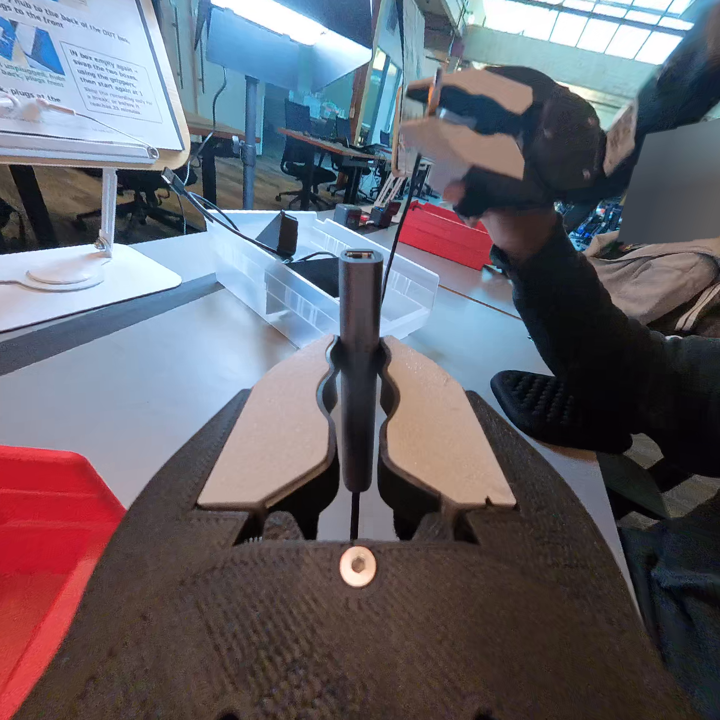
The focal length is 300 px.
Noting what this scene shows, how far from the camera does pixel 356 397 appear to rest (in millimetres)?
125

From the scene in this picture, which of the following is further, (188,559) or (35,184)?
(35,184)

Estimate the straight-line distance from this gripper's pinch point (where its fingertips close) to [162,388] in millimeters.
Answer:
249

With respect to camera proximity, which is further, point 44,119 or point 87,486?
point 44,119

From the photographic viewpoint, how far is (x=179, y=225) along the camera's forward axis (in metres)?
2.281

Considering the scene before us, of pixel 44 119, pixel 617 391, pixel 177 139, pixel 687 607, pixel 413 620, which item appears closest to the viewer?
pixel 413 620

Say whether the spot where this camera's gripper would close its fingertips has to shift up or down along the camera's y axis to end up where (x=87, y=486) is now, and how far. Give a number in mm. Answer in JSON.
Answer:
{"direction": "down", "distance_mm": 68}

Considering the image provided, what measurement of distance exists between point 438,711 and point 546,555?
0.103 ft

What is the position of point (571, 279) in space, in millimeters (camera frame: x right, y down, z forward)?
(214, -81, 307)

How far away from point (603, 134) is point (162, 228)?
2702 mm

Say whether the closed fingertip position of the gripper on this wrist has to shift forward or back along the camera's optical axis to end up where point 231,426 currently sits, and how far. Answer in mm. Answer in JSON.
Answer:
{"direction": "back", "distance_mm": 63}

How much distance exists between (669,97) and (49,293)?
0.574 metres

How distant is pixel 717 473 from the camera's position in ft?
1.085

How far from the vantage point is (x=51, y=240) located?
5.003 ft

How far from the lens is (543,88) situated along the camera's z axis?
0.716 ft

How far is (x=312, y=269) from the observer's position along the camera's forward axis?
17.22 inches

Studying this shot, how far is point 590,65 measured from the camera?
4606 millimetres

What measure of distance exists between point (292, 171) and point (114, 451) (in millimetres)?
3854

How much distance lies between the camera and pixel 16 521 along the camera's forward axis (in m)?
0.148

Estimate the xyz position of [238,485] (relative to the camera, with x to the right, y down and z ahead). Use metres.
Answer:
(-0.027, 0.028, 0.066)

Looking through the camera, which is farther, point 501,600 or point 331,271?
point 331,271

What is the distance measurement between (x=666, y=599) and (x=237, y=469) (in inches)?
14.37

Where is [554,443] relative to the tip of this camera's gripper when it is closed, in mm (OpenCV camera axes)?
(240, 111, 227)

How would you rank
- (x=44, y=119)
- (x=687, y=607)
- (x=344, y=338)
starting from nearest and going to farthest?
(x=344, y=338) < (x=687, y=607) < (x=44, y=119)

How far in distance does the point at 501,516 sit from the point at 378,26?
6360 millimetres

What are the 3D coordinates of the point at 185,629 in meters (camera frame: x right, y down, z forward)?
(-0.025, 0.038, 0.043)

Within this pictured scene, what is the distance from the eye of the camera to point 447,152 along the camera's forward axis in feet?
0.680
